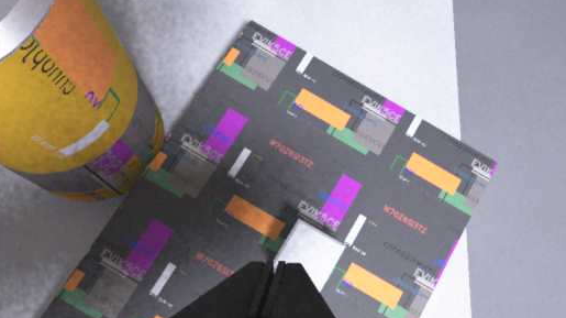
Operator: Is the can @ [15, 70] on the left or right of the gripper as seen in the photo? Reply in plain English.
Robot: From the hand's current position, the can @ [15, 70] is to the left.
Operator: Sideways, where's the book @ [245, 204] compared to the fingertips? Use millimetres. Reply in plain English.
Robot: The left/right displacement of the book @ [245, 204] relative to the tool tip is 34 mm to the left.
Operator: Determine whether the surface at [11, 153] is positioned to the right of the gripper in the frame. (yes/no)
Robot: no
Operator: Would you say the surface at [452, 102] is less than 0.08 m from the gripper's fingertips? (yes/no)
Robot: no
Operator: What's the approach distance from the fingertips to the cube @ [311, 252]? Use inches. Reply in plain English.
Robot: Along the gripper's pointing direction, the cube @ [311, 252] lies ahead of the fingertips by 3.1 in.
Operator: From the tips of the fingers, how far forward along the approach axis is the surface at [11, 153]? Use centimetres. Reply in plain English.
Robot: Along where the gripper points, the separation between its tips and the surface at [11, 153] is 5.7 cm.
